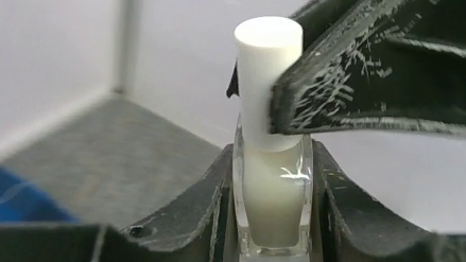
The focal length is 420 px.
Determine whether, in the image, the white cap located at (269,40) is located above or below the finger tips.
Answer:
Above.
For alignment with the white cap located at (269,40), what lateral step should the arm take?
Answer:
Left by 1 mm.
